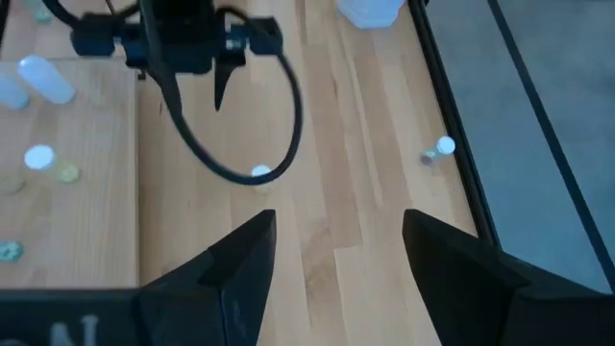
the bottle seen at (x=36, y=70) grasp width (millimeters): 34
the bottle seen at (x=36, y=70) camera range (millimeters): 362
